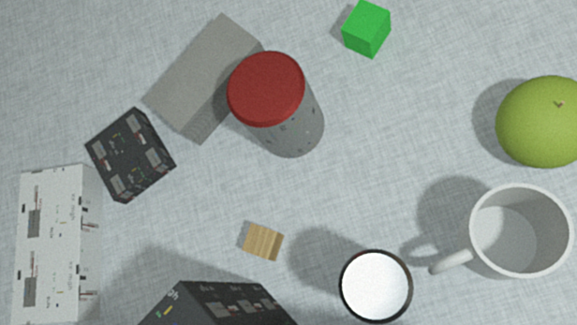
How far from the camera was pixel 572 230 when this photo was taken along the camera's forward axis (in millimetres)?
338

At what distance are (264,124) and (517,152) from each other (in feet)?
0.726

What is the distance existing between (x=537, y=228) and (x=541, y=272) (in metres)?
0.091

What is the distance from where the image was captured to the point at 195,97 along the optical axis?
49.3 cm

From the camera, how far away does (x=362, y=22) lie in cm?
48.5

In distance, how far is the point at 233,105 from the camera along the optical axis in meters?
0.415

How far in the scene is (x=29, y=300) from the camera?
1.625 ft

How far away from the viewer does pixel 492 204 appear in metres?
0.428

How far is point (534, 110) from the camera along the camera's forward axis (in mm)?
387

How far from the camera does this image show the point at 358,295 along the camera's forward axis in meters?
0.324

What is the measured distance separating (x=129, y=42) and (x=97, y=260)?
0.912ft

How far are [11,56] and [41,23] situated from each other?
62mm

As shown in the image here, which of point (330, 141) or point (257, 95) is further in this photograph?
point (330, 141)

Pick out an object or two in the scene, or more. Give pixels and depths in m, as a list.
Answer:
- mug (512, 234): 0.430 m

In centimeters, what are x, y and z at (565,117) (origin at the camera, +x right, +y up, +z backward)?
(22.3, 3.6, -37.8)

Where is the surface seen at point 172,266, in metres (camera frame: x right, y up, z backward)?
(-0.128, -0.115, -0.508)
